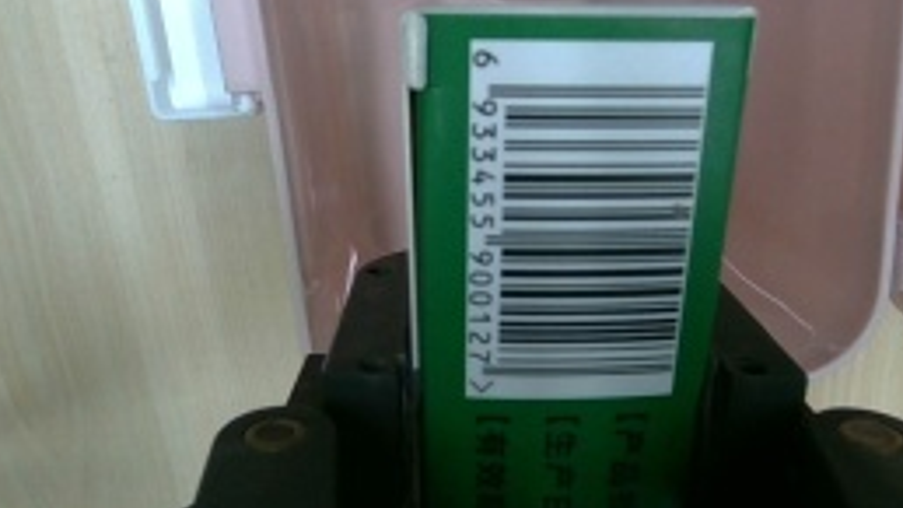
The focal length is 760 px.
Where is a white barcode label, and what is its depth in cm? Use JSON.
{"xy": [589, 106], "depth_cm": 6.8}
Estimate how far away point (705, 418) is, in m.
0.080
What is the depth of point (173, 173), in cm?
30.7
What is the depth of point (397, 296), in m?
0.097
